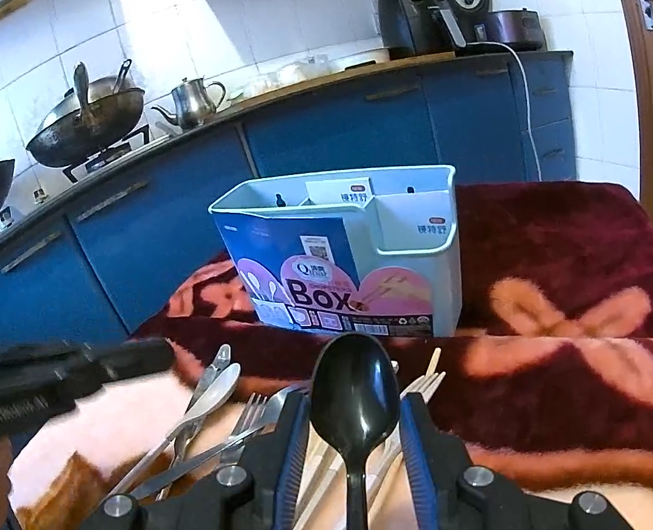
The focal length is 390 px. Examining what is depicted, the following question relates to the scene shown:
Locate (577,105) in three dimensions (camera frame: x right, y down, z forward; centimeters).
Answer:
(94.2, -64.8, 116.8)

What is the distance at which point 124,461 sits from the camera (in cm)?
24.2

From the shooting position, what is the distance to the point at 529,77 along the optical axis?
1041 millimetres

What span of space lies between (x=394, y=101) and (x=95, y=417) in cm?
85.6

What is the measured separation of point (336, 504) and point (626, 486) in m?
0.15

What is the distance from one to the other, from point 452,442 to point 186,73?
4.162 ft

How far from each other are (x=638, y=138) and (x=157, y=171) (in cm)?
148.3

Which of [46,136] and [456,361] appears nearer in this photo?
[456,361]

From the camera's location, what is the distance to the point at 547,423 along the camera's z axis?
173 millimetres

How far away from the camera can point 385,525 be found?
154 millimetres

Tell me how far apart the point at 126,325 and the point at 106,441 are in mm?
497

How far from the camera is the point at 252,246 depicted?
0.29 m

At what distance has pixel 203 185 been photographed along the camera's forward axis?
71.9 centimetres

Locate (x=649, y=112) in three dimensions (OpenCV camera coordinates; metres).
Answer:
(1.068, -0.560, 0.889)

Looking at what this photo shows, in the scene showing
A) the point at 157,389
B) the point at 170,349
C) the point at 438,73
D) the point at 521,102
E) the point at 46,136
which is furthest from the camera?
the point at 521,102

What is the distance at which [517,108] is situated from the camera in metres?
1.05

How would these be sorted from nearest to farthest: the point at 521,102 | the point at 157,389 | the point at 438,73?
the point at 157,389 < the point at 438,73 < the point at 521,102

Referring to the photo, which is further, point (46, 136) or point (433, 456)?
point (46, 136)

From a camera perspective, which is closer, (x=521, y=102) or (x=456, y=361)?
(x=456, y=361)

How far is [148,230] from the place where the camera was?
0.69m

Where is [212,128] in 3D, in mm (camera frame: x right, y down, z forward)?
(-219, -264, 688)

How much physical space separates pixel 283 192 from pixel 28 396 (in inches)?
10.48

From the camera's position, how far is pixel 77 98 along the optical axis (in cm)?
63.0
